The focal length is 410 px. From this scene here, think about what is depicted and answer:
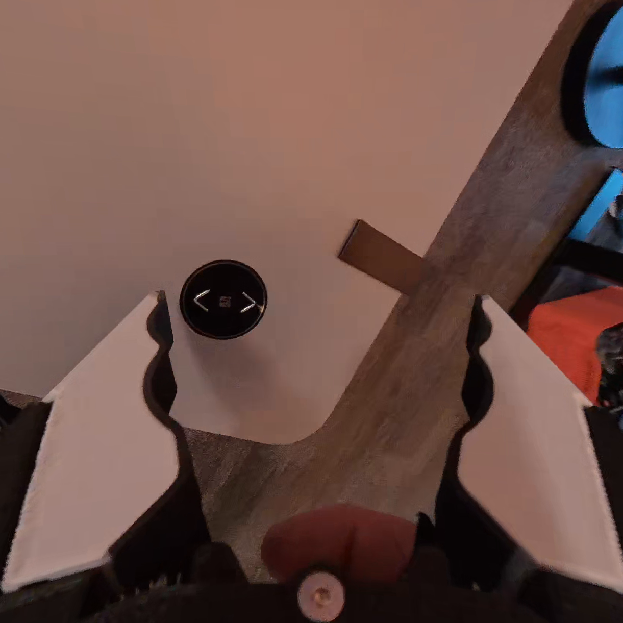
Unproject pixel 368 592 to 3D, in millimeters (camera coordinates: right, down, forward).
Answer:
(7, 35, 49)

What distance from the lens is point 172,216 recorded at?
15.7 cm

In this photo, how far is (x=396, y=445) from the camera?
146.8 cm

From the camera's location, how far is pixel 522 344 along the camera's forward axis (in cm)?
10.3

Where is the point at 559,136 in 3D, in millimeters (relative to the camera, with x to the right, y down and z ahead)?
(716, -495, 1183)

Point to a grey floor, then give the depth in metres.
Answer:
[419, 400], 1.414 metres

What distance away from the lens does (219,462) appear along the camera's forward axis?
125.3 cm

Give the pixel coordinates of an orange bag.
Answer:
(604, 337)

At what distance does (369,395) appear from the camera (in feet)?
4.366

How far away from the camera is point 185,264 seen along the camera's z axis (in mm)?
165

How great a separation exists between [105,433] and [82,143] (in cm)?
10.5

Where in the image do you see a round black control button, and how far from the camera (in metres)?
[223, 300], 0.175 metres

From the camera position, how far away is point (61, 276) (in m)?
0.153

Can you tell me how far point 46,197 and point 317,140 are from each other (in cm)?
9.7

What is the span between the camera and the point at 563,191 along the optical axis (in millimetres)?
1260

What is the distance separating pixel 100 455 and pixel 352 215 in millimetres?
136

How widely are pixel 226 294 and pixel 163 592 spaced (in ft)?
0.433
